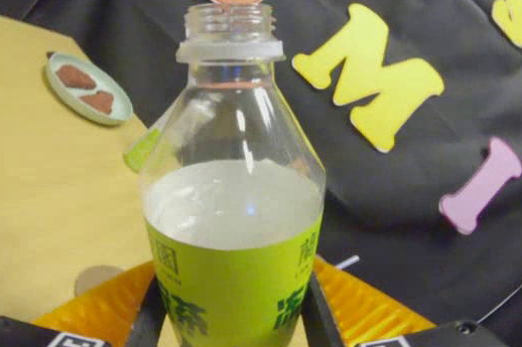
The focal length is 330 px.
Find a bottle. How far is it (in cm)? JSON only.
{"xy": [232, 171], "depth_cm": 8.9}
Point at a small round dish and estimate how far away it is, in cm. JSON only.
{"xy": [71, 94], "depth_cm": 49.0}
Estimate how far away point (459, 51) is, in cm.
69.4
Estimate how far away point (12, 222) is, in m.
0.240
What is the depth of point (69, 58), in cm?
59.2
